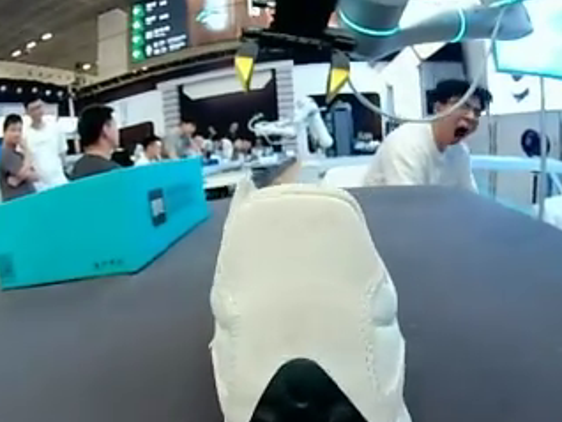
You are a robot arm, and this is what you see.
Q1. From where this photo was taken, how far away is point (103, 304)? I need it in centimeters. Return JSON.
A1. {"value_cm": 37.6}

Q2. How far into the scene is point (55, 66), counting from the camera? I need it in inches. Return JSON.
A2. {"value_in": 246.9}

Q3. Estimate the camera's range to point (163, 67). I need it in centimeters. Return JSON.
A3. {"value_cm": 651.5}

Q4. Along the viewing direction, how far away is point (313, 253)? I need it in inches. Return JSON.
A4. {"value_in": 4.1}

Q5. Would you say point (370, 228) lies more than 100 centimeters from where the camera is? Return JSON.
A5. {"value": false}

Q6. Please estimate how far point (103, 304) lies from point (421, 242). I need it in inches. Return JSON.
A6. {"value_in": 15.7}

